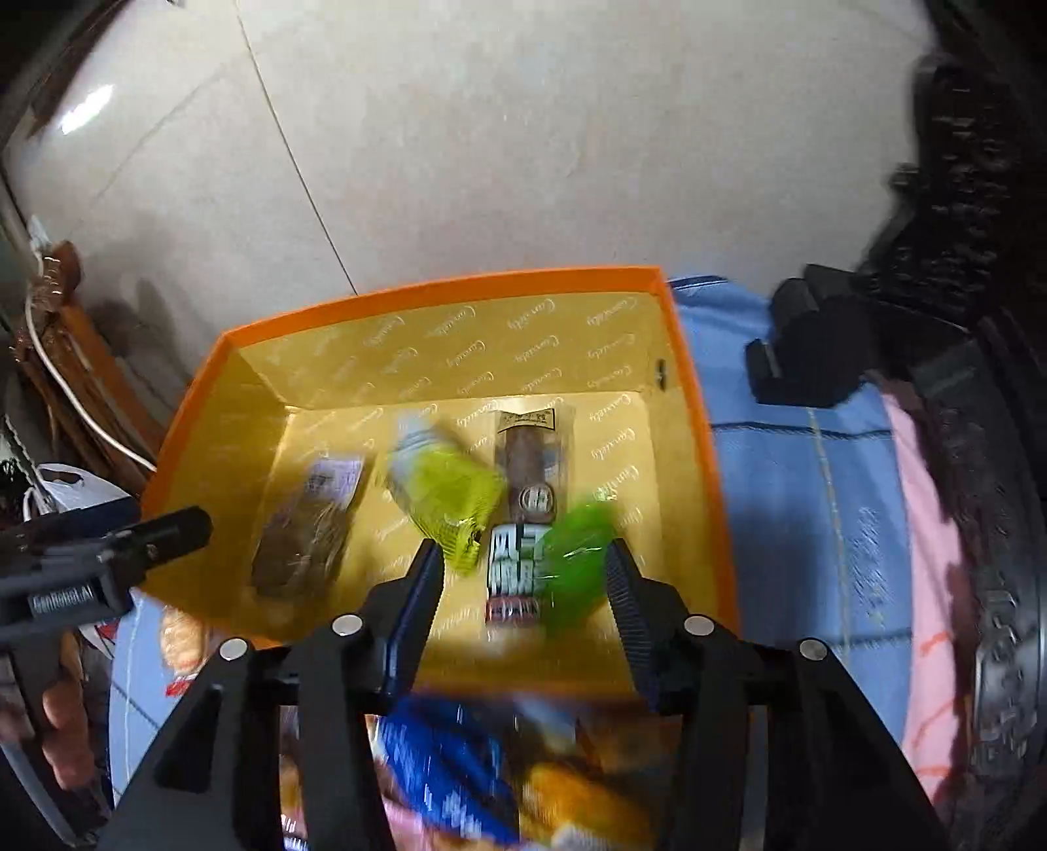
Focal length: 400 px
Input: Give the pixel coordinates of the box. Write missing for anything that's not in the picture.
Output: (694, 419)
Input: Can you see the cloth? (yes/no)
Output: yes
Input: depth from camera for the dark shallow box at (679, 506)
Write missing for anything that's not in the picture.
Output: missing
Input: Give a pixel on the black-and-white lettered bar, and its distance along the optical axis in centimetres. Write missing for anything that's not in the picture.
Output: (514, 575), 23 cm
